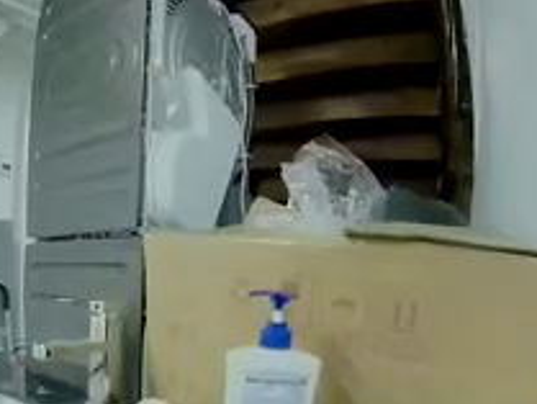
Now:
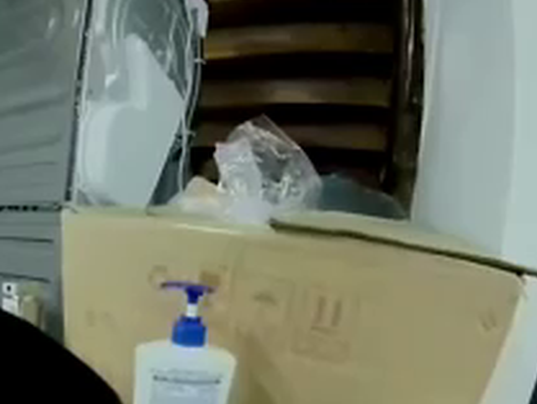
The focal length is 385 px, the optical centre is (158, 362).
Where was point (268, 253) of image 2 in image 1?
[344, 261]
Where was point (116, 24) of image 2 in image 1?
[173, 57]
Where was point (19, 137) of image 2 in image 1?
[88, 169]
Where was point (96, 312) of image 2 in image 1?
[179, 326]
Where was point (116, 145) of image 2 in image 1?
[182, 171]
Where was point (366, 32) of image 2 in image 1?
[408, 42]
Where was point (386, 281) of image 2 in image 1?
[457, 281]
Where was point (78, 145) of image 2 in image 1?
[146, 173]
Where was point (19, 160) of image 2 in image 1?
[89, 191]
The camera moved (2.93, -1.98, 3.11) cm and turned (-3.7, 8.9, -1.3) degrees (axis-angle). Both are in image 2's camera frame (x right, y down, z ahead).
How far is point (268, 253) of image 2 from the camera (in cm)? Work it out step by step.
Match in image 1: (344, 261)
Lens distortion: too large to triangulate
Depth by eye ≈ 35.0 cm
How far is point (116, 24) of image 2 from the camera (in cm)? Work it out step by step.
Match in image 1: (173, 57)
Lens distortion: too large to triangulate
Depth by eye ≈ 76.4 cm
